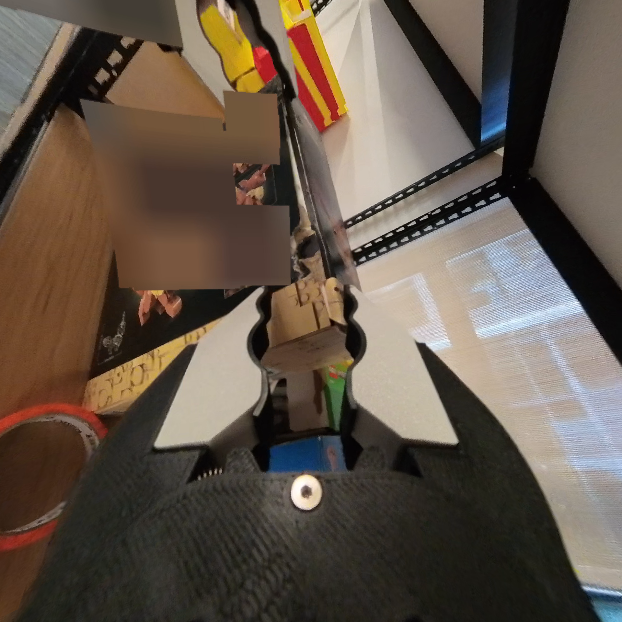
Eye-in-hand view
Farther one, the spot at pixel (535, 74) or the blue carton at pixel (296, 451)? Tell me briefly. The spot at pixel (535, 74) is the more distant one.
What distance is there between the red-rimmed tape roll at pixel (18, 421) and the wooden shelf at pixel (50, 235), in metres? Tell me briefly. Somewhere around 0.196 m.
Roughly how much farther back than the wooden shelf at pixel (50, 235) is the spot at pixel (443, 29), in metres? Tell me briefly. Just about 0.423 m.
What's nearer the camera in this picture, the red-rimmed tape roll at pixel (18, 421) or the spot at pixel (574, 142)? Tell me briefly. It's the red-rimmed tape roll at pixel (18, 421).
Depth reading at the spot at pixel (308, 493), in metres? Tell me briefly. The depth is 0.053 m.
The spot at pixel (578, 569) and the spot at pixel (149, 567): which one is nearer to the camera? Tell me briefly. The spot at pixel (149, 567) is closest.
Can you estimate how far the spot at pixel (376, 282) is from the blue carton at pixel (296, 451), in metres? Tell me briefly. Looks like 0.562 m.
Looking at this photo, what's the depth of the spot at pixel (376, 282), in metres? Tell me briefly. That's 0.701 m.
